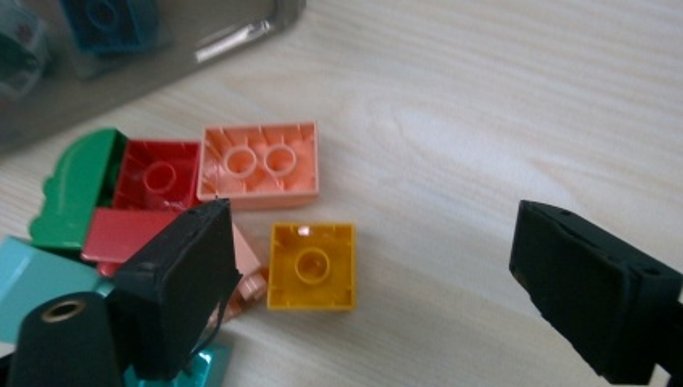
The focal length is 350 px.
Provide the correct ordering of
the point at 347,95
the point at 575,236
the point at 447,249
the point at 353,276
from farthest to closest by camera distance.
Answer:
1. the point at 347,95
2. the point at 447,249
3. the point at 353,276
4. the point at 575,236

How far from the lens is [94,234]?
124mm

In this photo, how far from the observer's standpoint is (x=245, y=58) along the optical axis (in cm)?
18.3

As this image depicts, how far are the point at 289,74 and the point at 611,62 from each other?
6.62 inches

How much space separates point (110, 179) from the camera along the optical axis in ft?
0.451

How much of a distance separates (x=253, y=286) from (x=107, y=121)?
0.116 meters

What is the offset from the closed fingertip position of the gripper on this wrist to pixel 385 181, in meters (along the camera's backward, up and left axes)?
(-0.050, 0.012, -0.012)

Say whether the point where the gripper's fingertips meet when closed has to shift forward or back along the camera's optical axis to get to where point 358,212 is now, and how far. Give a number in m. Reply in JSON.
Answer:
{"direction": "forward", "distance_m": 0.046}

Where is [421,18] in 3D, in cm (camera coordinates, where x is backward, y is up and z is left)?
(-19.0, 9.5, -4.4)

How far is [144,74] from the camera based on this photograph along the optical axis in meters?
0.177

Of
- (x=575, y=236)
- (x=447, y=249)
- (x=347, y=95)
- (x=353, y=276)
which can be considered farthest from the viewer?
(x=347, y=95)

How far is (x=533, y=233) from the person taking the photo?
0.085 meters

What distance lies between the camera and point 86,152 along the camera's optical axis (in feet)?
0.440

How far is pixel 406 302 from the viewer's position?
0.481ft

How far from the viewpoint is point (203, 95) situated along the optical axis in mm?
176

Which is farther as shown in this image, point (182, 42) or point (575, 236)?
point (182, 42)

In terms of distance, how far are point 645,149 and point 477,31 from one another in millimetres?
100

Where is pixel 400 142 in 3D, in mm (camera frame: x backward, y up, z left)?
(-168, 24, -29)

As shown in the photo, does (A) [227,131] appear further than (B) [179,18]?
No

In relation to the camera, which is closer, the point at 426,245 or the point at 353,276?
the point at 353,276

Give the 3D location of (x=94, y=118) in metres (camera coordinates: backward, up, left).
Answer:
(-0.172, 0.037, 0.122)

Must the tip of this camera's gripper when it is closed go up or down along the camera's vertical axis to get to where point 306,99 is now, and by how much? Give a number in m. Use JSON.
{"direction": "up", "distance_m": 0.054}

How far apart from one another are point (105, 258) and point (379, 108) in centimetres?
13.1

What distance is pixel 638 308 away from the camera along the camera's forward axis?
0.060 m

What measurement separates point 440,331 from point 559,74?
14.3 cm

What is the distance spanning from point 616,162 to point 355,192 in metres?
0.125

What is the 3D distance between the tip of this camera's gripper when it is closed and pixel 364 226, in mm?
45
